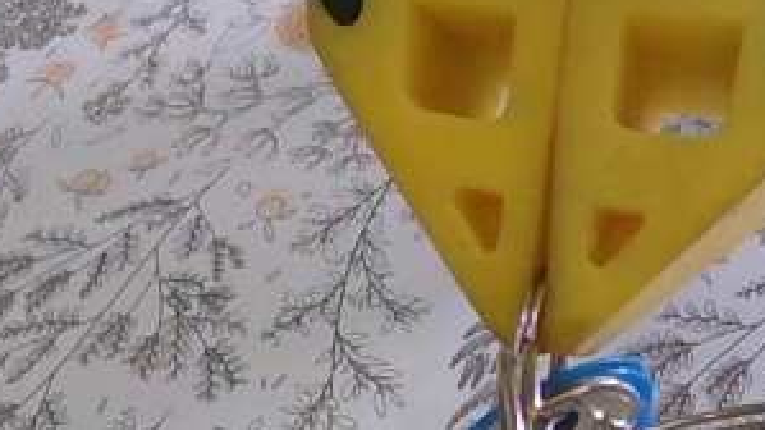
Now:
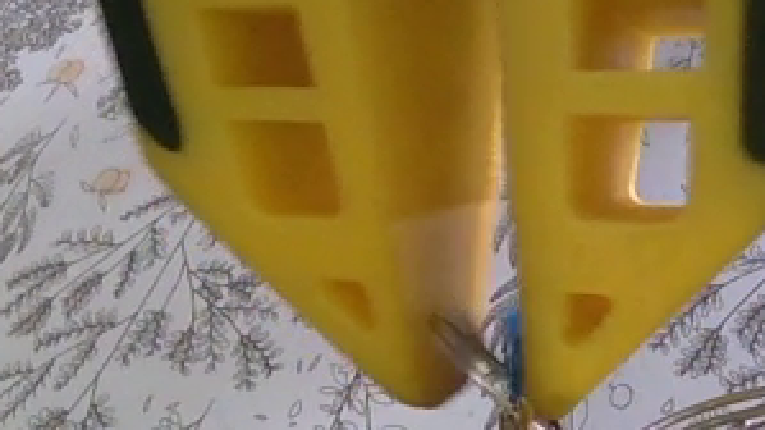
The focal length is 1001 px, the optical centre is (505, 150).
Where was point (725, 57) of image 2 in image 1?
moved
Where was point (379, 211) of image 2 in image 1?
moved
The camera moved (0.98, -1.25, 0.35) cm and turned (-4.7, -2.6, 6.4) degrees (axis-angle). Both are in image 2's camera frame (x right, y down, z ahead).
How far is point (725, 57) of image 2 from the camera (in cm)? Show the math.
Match in image 1: it moved, so can't triangulate
Depth by eye ≈ 7.5 cm
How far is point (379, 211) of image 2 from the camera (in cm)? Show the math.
Match in image 1: it moved, so can't triangulate
Depth by eye ≈ 9.0 cm
